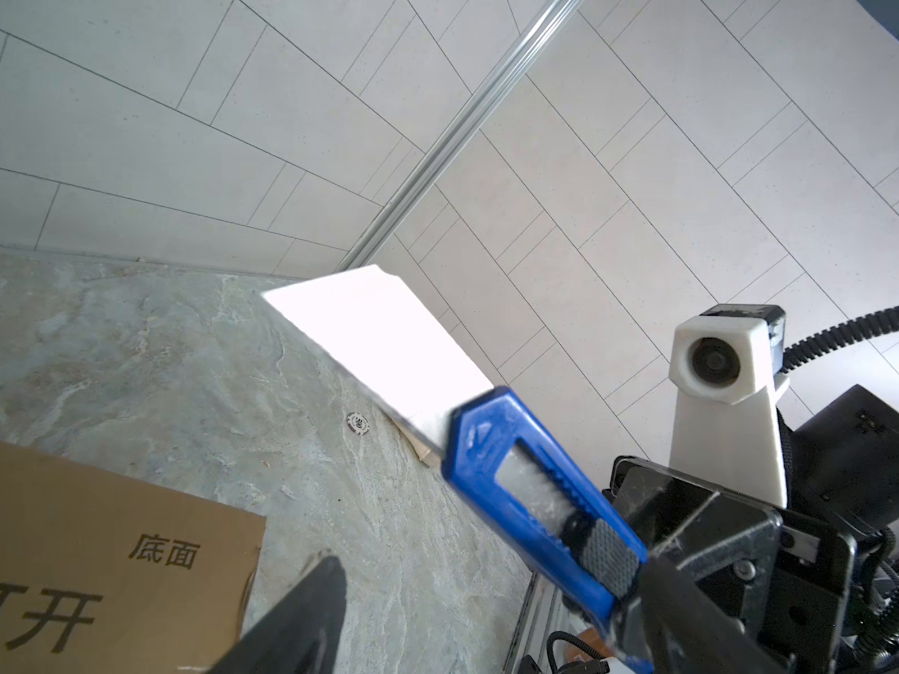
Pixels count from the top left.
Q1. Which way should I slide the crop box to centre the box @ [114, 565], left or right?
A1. left

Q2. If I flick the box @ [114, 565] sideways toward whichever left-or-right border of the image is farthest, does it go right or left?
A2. right

